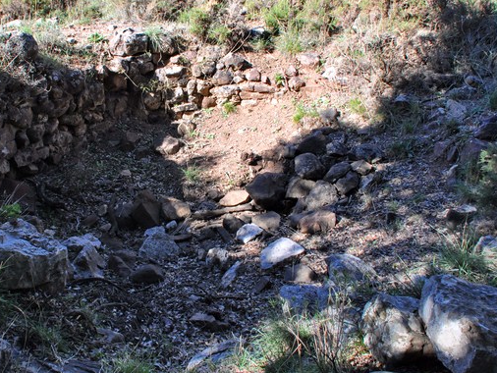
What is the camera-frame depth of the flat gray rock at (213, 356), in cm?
343.2
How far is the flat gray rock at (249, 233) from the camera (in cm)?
538.7
